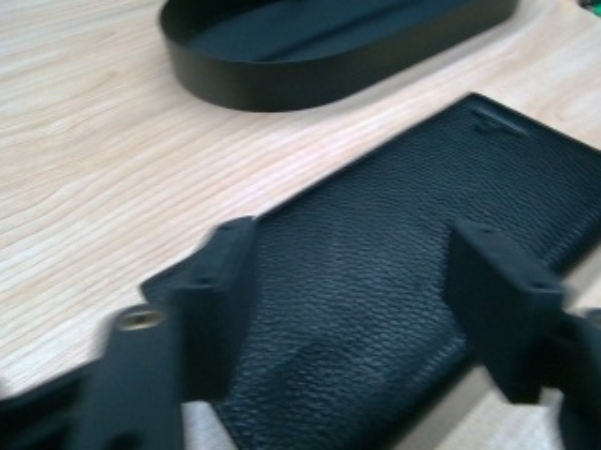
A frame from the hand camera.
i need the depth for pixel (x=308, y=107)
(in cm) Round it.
24 cm
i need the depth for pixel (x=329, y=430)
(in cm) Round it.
11 cm
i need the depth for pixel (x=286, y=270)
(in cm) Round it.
15 cm
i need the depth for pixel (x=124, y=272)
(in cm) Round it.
17 cm
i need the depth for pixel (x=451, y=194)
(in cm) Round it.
17 cm
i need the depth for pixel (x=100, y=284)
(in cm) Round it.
16 cm
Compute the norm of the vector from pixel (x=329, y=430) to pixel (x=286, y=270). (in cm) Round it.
5 cm
